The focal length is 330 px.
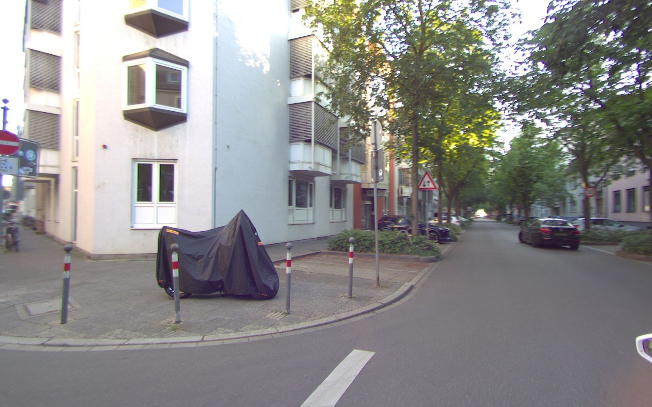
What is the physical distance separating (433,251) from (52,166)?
1860cm

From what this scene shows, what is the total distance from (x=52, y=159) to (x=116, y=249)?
10.5m

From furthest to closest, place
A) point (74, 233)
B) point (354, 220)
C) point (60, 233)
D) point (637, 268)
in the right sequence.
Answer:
point (354, 220) > point (60, 233) > point (74, 233) > point (637, 268)

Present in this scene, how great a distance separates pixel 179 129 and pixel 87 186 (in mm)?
3362

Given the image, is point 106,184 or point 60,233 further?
point 60,233

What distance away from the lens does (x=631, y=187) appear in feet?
92.2

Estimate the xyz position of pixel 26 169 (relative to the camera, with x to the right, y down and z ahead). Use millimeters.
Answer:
(-5676, -655, 6282)

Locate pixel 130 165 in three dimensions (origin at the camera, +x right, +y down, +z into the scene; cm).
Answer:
(-617, -121, 1041)

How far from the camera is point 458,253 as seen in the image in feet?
42.2

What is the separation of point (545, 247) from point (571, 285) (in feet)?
30.0

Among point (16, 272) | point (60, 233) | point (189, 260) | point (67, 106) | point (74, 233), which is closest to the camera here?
point (189, 260)

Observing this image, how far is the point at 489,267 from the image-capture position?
9.62 meters

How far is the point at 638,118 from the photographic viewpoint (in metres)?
13.0

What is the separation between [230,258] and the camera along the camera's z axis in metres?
5.71

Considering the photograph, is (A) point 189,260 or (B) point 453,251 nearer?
(A) point 189,260

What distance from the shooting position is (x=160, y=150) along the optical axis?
1054 centimetres

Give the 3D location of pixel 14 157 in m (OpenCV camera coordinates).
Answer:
(-5.43, -0.81, 5.78)

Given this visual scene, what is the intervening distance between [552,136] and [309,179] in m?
17.7

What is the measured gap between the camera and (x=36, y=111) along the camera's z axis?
16.3 metres

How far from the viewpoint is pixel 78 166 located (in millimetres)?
11988

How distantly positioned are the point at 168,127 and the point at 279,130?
5.10 meters

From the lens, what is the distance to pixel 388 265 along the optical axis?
9927 mm

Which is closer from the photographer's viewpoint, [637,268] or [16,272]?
[16,272]
